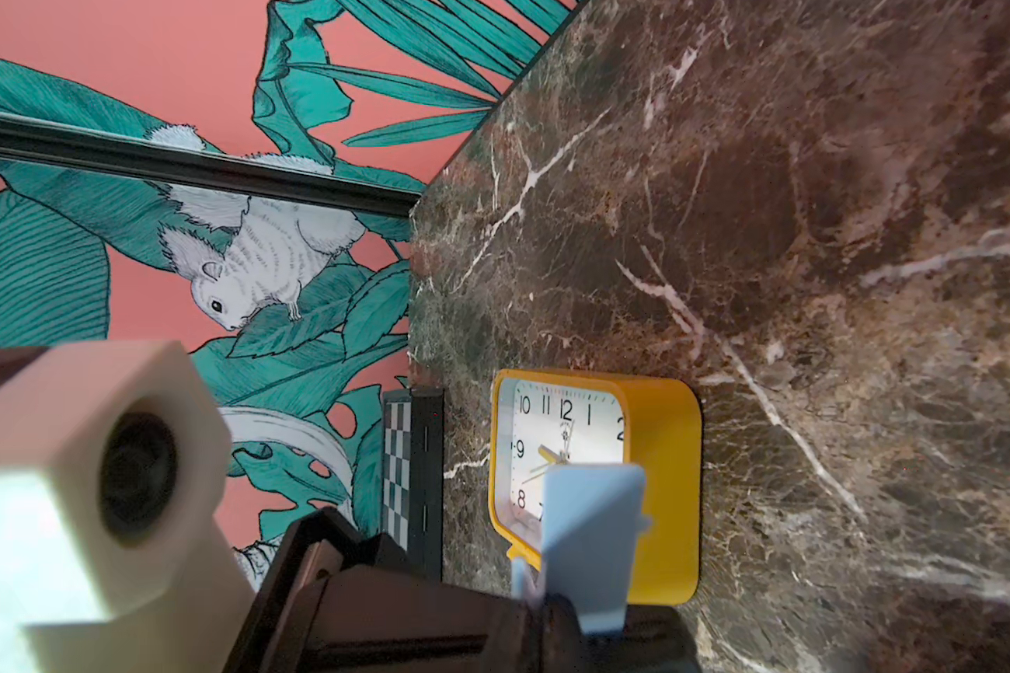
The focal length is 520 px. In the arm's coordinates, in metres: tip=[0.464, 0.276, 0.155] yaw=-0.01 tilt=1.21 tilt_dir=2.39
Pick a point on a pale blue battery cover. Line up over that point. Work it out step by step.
Pale blue battery cover: pixel (588, 540)
Where the gripper would land: (531, 620)
Offset right in the picture ≈ 0.010 m
Offset up in the picture ≈ 0.014 m
Picture right, in the arm's axes = (cos(yaw), sin(yaw)) = (cos(-0.01), sin(-0.01)) = (1.000, -0.010)
Picture up, in the arm's axes = (-sin(yaw), cos(yaw)) = (0.010, 1.000)
Move = offset right · picture right + offset up · picture up = 0.010 · (1.000, -0.010) + 0.014 · (0.010, 1.000) = (0.010, 0.014) m
New position = tip + move = (0.464, 0.276) + (0.010, 0.014) = (0.474, 0.290) m
Distance to move = √(0.010² + 0.014²) = 0.017 m
Lined up already (within 0.02 m)? 0.017 < 0.02, so yes
